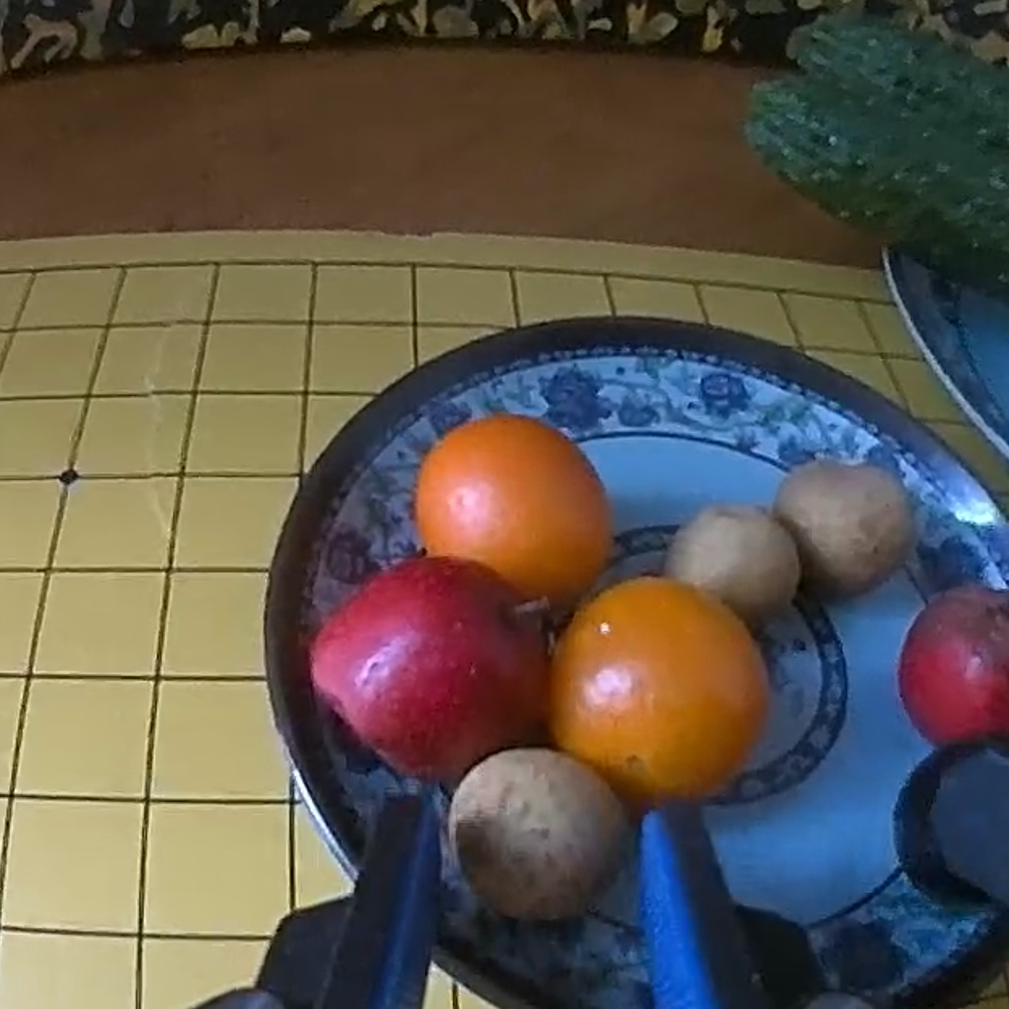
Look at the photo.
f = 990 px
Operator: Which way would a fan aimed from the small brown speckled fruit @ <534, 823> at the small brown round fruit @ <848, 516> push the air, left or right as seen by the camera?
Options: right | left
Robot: right
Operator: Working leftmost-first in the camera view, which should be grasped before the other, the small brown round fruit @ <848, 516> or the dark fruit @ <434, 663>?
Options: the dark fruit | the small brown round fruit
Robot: the dark fruit
